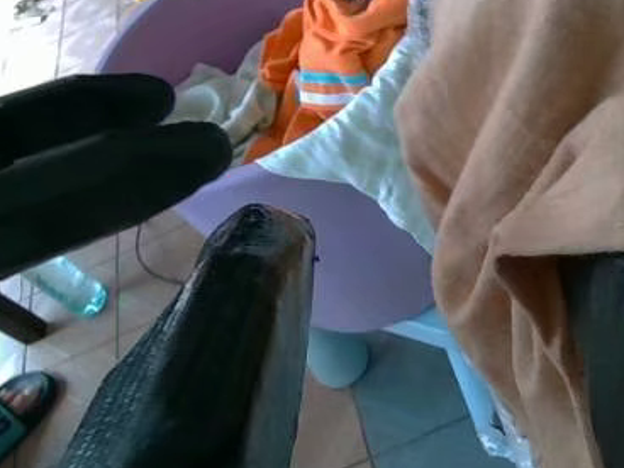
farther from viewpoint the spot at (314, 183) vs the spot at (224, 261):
The spot at (314, 183)
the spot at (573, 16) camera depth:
80 mm
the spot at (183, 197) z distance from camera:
203 mm
